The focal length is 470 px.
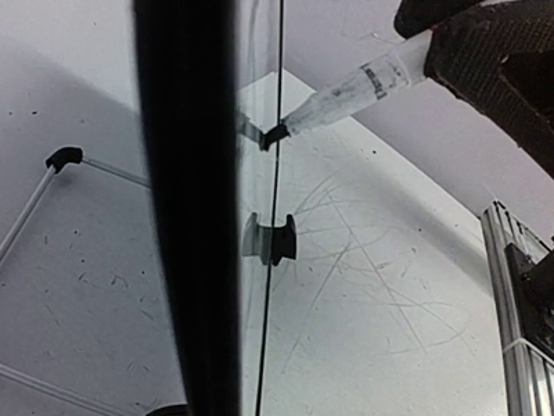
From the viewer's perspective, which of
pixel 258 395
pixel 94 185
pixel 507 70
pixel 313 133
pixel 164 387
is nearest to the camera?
pixel 507 70

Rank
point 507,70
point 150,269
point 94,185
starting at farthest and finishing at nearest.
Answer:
point 94,185, point 150,269, point 507,70

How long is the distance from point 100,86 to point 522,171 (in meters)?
0.597

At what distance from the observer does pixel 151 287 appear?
257 millimetres

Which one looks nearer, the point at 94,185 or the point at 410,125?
the point at 94,185

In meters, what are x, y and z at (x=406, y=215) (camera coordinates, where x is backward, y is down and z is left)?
(-0.519, 0.008, -0.146)

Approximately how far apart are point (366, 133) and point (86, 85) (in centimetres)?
39.3

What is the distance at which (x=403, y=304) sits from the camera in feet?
1.271

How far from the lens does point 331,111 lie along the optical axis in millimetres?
104

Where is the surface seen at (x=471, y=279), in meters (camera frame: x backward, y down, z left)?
(-0.504, 0.079, -0.223)

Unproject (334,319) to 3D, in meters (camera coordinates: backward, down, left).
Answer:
(-0.323, 0.078, -0.041)

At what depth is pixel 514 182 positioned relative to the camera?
26.30 inches

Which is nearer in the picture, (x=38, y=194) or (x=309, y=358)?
(x=38, y=194)

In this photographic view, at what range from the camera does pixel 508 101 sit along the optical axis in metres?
0.102

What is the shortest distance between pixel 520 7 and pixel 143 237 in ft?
0.800

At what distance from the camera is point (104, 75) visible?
0.392 metres

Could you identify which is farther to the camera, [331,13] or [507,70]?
[331,13]

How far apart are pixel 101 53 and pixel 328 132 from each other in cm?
28.0

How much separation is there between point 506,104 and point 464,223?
0.552 metres

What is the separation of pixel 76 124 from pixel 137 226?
4.03 inches

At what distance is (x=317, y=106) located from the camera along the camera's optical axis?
10.4 centimetres

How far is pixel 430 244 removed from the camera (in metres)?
0.502

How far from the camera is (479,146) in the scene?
2.155 feet
